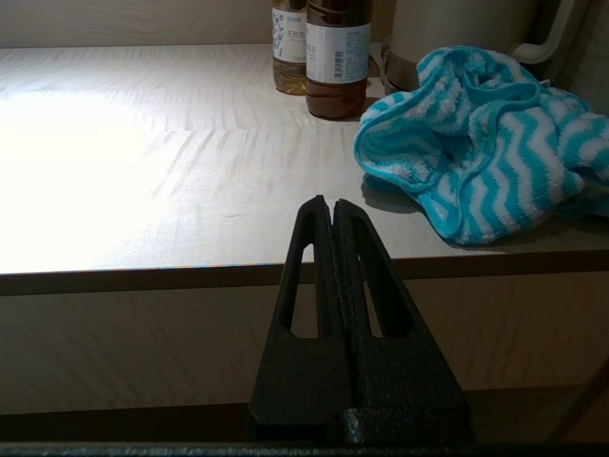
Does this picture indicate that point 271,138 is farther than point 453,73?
Yes

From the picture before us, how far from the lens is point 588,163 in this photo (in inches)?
9.81

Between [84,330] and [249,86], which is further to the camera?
[249,86]

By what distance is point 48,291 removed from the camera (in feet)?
0.864

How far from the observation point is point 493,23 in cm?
38.3

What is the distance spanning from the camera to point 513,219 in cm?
26.7

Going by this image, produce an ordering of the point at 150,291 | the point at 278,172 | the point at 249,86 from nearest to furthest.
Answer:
1. the point at 150,291
2. the point at 278,172
3. the point at 249,86

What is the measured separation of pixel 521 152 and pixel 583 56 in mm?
186

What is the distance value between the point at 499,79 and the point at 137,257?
0.296 m

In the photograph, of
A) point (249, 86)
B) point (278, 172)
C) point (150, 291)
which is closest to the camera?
point (150, 291)

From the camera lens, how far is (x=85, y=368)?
31.4 cm

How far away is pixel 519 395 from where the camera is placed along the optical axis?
1.342 ft

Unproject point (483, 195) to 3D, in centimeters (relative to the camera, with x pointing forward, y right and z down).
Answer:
(27.9, 12.2, -2.2)

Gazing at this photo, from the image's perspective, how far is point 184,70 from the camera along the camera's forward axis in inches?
22.38

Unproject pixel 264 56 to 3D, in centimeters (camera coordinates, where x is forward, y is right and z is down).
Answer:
(62.1, -6.2, -26.2)

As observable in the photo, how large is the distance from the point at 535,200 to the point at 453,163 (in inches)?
2.97

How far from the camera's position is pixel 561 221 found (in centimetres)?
29.9

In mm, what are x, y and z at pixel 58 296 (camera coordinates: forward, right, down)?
(266, -163, 45)

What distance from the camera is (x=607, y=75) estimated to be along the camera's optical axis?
1.129ft

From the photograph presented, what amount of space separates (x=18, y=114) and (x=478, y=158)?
0.479m

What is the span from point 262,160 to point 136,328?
6.87 inches

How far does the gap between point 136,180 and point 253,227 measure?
0.124m
